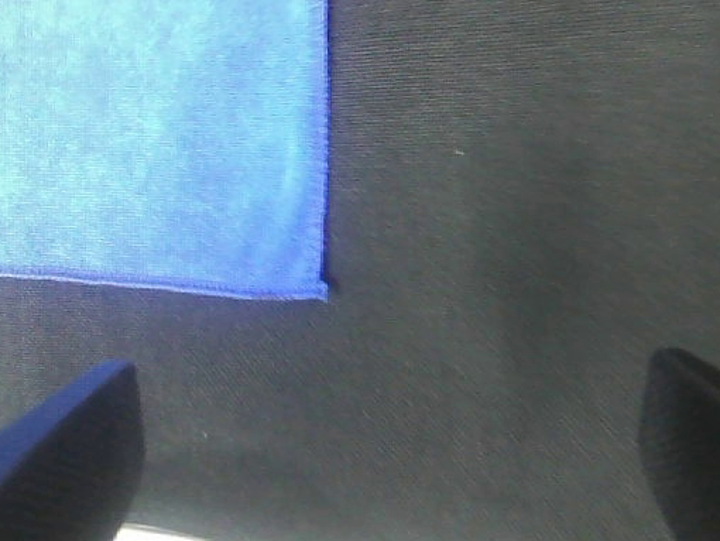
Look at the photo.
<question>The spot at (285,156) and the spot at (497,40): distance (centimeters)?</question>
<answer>8.4</answer>
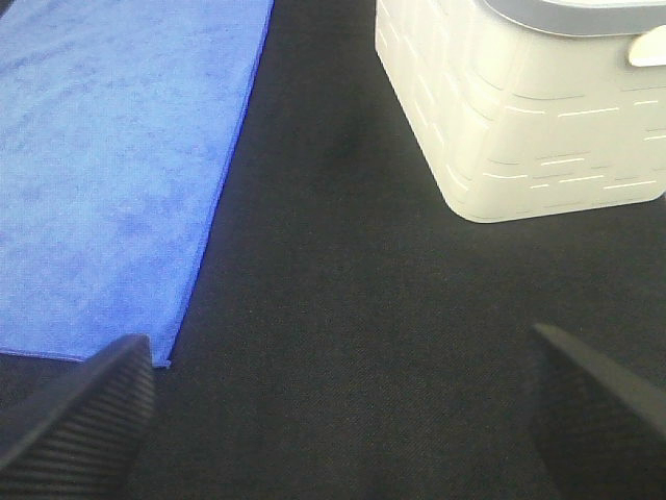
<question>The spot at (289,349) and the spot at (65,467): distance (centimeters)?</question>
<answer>30.3</answer>
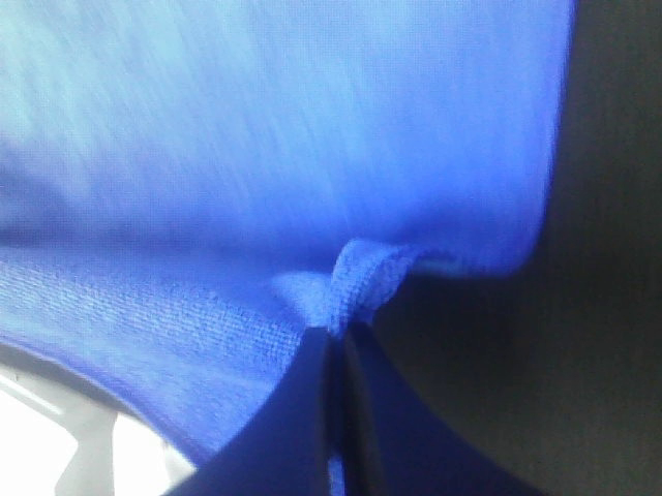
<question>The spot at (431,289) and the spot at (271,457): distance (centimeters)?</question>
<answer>10.5</answer>
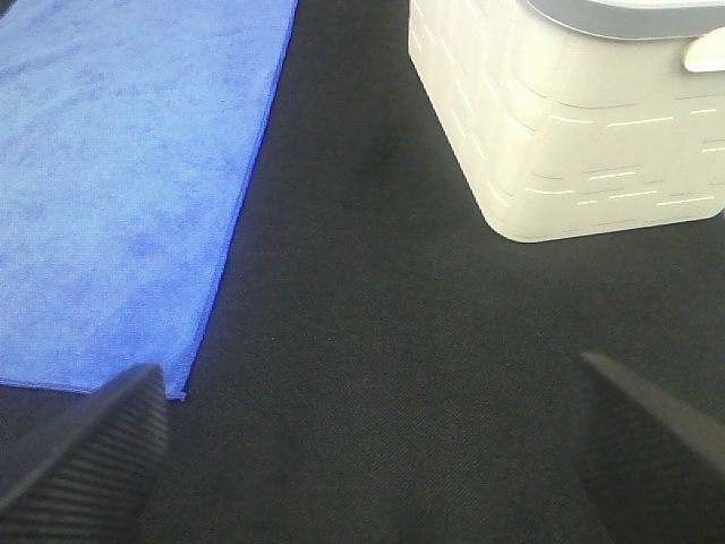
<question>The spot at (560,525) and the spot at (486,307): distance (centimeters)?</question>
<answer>15.1</answer>
